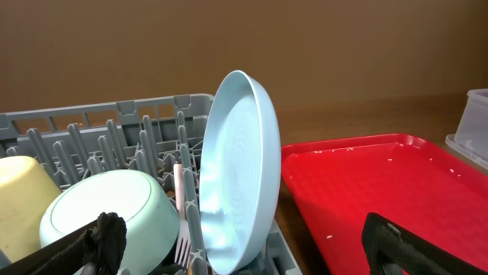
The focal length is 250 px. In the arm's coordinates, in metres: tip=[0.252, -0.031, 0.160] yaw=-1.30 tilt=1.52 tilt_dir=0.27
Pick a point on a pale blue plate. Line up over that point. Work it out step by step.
Pale blue plate: pixel (241, 153)
Where the gripper would land: below the image
Offset right in the image ≈ -0.002 m
Offset up in the image ≈ 0.159 m
Image right, in the arm's axes = (cos(yaw), sin(yaw)) = (cos(-1.30), sin(-1.30)) = (0.267, -0.964)
Image up, in the arm's axes = (-sin(yaw), cos(yaw)) = (0.964, 0.267)
Move = offset right × image right + offset up × image up = -0.002 × (0.267, -0.964) + 0.159 × (0.964, 0.267) = (0.153, 0.044) m
New position = tip + move = (0.252, -0.031) + (0.153, 0.044) = (0.405, 0.013) m
Distance to move = √(0.153² + 0.044²) = 0.159 m
Lined up before moving (within 0.02 m)? 0.159 ≥ 0.02, so no
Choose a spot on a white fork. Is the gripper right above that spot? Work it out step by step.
White fork: pixel (184, 243)
Where the gripper would land: below the image
Offset right in the image ≈ -0.057 m
Offset up in the image ≈ 0.091 m
Image right, in the arm's axes = (cos(yaw), sin(yaw)) = (cos(-1.30), sin(-1.30)) = (0.267, -0.964)
Image up, in the arm's axes = (-sin(yaw), cos(yaw)) = (0.964, 0.267)
Move = offset right × image right + offset up × image up = -0.057 × (0.267, -0.964) + 0.091 × (0.964, 0.267) = (0.073, 0.079) m
New position = tip + move = (0.252, -0.031) + (0.073, 0.079) = (0.325, 0.048) m
Distance to move = √(0.073² + 0.079²) = 0.108 m
Lined up (within 0.02 m)? 0.108 ≥ 0.02, so no
